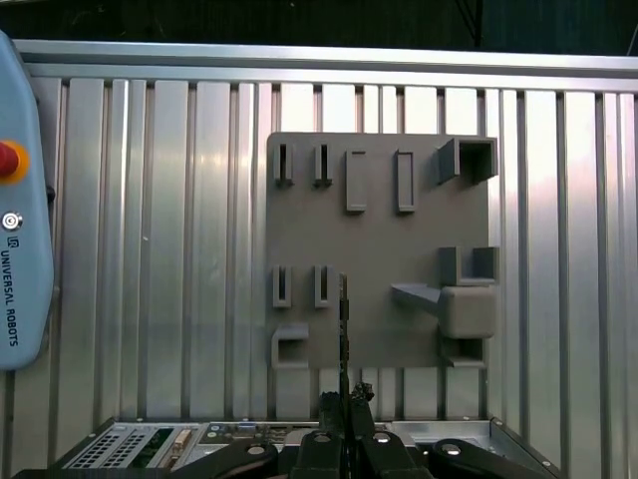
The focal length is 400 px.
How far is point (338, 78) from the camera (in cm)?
37.5
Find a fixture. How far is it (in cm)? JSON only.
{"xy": [379, 240], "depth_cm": 36.3}
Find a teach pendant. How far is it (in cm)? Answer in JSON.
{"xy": [20, 200], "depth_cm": 32.5}
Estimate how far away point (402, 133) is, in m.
0.37
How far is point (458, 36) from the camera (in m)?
1.21
